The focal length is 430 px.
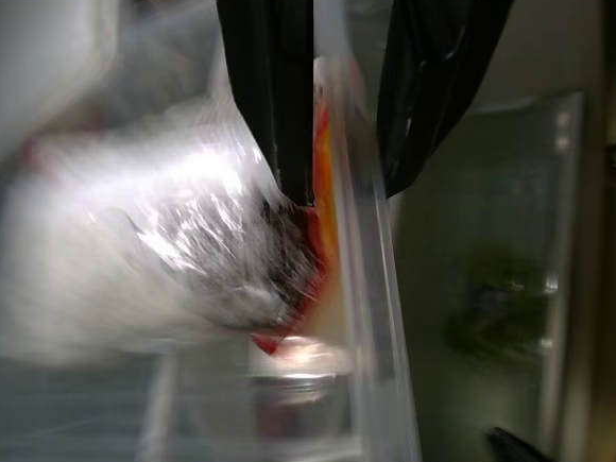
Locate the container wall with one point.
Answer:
(373,325)

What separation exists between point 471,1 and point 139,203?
94 mm

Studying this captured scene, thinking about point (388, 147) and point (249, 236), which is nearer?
point (388, 147)

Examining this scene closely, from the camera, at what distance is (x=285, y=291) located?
0.109 m

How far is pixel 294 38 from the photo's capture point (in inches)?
2.63

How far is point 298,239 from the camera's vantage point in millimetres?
102

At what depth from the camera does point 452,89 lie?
2.92 inches

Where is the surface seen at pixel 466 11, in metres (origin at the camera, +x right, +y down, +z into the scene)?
(0.023, -0.031, 0.062)

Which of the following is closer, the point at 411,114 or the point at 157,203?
the point at 411,114

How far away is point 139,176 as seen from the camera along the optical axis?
120 mm

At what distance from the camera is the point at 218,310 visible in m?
0.116

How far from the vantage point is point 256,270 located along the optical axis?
0.111m

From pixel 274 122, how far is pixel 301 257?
0.132ft

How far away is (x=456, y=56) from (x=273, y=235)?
0.059 metres

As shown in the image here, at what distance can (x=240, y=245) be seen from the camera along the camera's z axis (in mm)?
113

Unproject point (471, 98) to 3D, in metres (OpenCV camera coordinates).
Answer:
(0.031, -0.025, 0.082)
